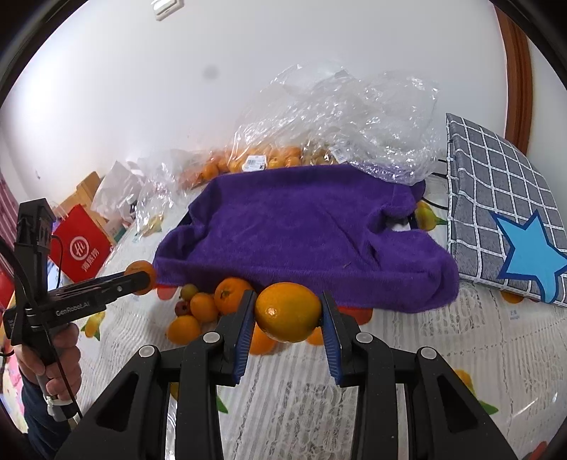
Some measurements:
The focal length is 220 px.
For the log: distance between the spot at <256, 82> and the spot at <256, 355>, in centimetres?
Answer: 51.6
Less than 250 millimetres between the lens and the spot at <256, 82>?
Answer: no
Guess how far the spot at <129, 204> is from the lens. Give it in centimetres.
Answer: 49.4
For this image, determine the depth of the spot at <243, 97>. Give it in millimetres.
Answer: 426
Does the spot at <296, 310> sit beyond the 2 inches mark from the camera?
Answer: yes
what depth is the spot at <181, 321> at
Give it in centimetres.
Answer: 19.8
